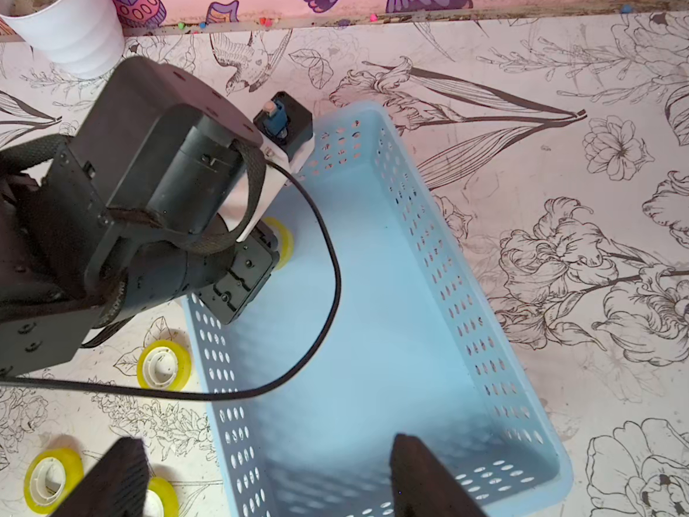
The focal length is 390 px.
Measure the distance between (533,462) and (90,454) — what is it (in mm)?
368

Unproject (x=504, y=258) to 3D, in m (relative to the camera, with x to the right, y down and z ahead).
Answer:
(0.141, -0.001, 0.398)

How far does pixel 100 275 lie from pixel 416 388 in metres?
0.287

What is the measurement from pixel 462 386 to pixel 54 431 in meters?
0.385

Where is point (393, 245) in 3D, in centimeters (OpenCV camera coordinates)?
(4.3, -1.3, 39.8)

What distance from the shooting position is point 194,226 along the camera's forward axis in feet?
0.574

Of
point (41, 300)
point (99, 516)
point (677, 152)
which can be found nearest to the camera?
point (99, 516)

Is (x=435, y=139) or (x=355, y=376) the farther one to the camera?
(x=435, y=139)

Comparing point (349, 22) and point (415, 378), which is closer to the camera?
point (415, 378)

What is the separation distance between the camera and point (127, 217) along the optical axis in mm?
142

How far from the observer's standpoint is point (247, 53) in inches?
18.70

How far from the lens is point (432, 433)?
1.159ft

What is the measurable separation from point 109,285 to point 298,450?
254 mm

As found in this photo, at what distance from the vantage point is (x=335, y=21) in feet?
1.656

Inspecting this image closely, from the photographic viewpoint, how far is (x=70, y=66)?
0.442 meters

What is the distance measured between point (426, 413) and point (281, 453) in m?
0.127

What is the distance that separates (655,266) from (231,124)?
0.389 metres

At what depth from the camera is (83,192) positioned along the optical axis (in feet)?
0.454

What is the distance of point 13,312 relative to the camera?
0.115 metres

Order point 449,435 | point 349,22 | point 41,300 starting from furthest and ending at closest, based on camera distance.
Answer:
point 349,22 > point 449,435 > point 41,300

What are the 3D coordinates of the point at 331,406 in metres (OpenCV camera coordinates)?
(-0.015, 0.120, 0.357)

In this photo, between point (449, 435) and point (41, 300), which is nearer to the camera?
point (41, 300)

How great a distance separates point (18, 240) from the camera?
0.400 ft
